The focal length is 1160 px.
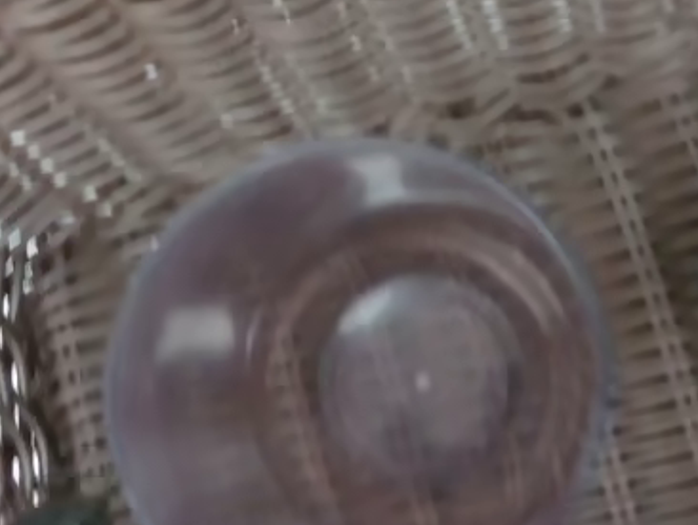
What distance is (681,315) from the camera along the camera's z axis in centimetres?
25.9

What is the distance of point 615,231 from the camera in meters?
0.266

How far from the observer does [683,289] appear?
26.0 centimetres

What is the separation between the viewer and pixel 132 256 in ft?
0.937
